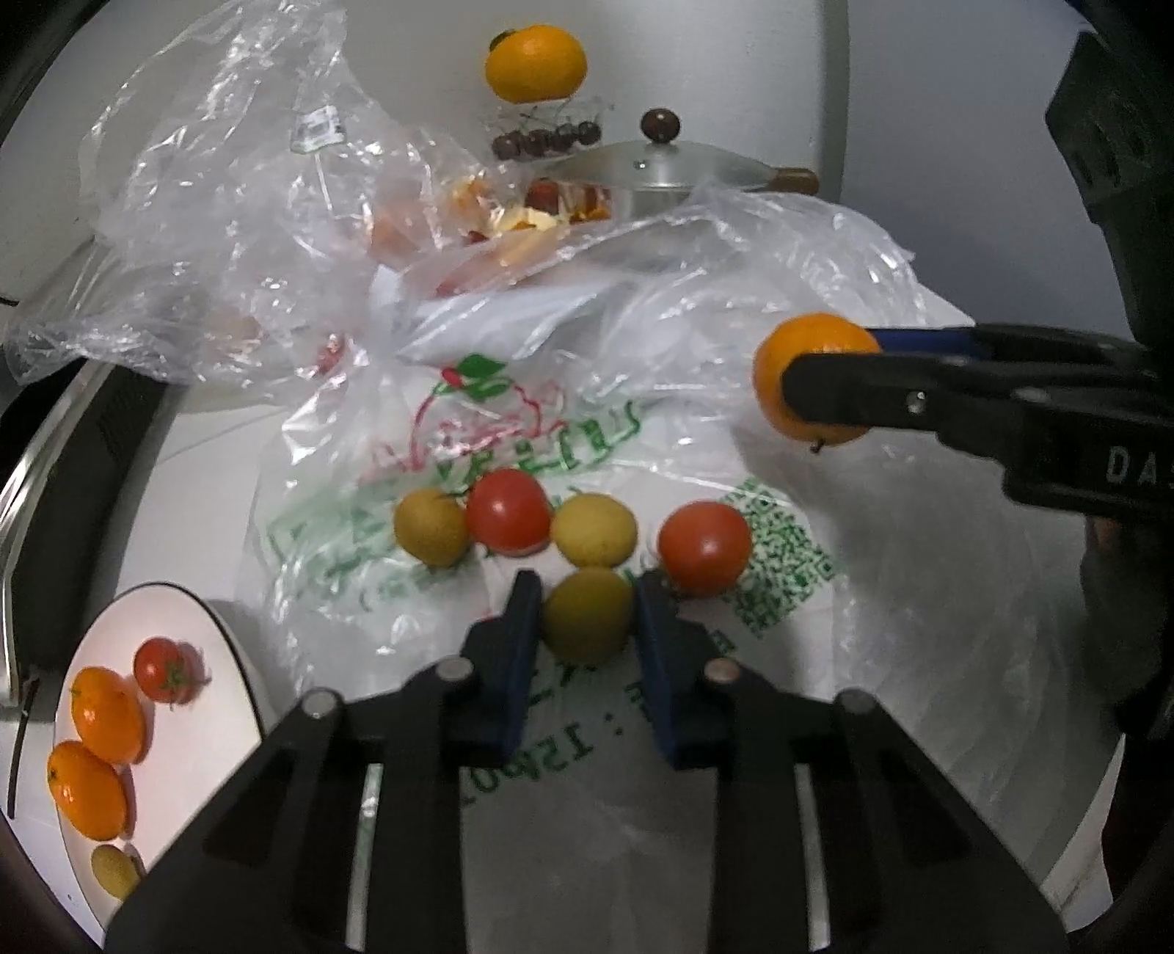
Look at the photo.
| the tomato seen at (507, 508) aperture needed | 27 mm. |
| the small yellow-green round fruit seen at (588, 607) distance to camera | 112 mm. |
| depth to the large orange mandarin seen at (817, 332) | 113 mm. |
